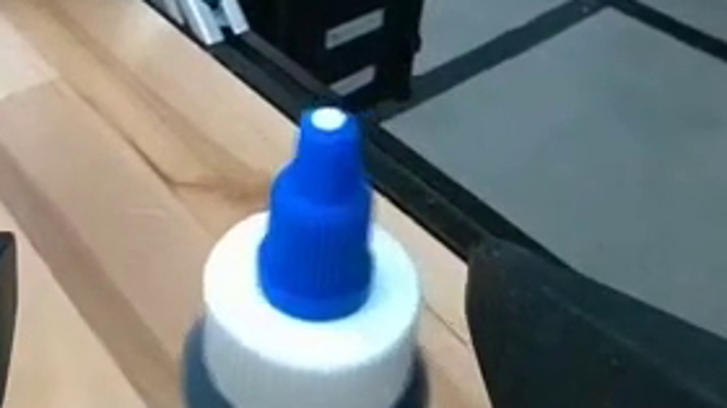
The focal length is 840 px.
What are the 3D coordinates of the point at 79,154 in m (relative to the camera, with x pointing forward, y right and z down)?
(0.254, -0.089, -0.015)

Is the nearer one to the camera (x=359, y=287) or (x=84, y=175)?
(x=359, y=287)

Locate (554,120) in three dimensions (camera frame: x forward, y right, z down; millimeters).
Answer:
(1743, 359, -166)

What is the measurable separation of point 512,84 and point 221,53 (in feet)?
5.149

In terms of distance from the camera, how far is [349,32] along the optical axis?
509 millimetres

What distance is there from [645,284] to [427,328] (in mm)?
1308

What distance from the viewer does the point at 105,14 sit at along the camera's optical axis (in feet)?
1.022

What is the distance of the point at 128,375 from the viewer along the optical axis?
0.200 meters

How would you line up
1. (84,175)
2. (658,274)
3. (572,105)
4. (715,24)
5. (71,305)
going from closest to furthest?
(71,305) < (84,175) < (658,274) < (572,105) < (715,24)

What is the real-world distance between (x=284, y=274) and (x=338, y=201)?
0.012 metres

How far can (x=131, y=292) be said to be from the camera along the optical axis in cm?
21.8

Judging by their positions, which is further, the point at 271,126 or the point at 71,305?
the point at 271,126

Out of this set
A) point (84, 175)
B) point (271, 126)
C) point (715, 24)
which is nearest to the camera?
point (84, 175)

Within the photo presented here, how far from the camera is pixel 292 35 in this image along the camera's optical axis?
0.473 meters

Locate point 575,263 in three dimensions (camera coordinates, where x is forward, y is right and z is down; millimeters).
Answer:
(1473, 330, 92)

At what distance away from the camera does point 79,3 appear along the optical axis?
31.6 cm

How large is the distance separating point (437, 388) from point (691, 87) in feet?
5.931

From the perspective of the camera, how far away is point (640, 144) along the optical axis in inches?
67.48

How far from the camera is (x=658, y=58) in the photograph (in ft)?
6.358

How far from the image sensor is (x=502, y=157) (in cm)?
164.7

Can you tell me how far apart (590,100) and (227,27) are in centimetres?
158.1

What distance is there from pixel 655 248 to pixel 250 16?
3.914ft

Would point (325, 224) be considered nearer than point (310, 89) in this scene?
Yes
